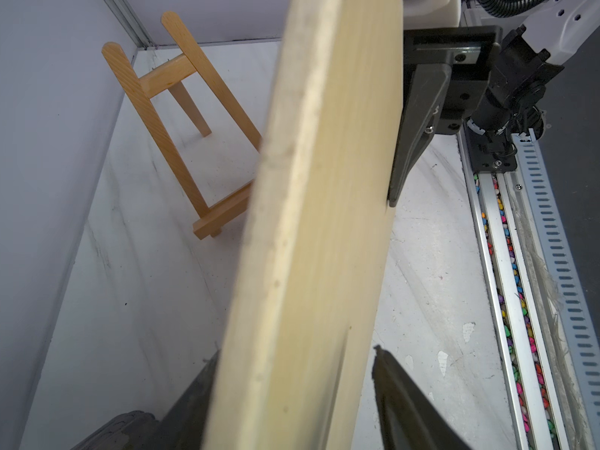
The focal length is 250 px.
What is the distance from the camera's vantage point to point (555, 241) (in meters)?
0.39

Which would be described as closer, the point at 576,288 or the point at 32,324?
the point at 576,288

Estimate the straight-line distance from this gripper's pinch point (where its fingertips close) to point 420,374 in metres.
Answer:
0.35

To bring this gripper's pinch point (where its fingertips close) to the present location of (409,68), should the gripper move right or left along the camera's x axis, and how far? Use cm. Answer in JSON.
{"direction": "right", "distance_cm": 6.7}

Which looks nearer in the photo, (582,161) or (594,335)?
(594,335)

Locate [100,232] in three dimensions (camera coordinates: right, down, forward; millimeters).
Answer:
(-376, 14, 491)

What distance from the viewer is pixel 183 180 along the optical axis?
37.6 cm

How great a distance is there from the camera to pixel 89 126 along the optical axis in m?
0.54

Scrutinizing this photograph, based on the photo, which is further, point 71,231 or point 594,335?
point 71,231

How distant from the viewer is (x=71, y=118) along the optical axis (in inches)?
19.72

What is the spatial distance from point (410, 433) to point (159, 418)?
0.45 m

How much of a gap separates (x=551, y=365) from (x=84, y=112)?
0.91m

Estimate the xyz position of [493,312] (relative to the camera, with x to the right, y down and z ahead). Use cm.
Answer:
(29.4, 12.5, 37.5)

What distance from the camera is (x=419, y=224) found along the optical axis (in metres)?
0.42

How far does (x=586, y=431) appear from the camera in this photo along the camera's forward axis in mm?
318

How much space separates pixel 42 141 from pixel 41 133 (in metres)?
0.01

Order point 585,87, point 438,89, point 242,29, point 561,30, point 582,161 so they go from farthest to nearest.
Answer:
point 242,29 > point 585,87 > point 582,161 > point 561,30 > point 438,89

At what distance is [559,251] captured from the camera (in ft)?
1.27

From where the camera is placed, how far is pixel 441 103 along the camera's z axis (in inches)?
6.50

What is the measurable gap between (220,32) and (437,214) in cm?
67.3

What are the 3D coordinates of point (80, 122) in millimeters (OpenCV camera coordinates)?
(-438, -191, 517)

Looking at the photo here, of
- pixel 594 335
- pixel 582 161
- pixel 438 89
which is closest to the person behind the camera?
pixel 438 89

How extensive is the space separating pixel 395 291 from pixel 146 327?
409 mm

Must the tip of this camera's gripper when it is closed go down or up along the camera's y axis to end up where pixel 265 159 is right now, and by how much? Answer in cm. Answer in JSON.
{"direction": "up", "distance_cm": 5.9}

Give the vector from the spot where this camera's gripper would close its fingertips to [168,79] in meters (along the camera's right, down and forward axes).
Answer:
(-0.158, -0.210, 0.207)

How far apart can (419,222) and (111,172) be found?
609mm

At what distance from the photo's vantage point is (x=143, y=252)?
46.9 cm
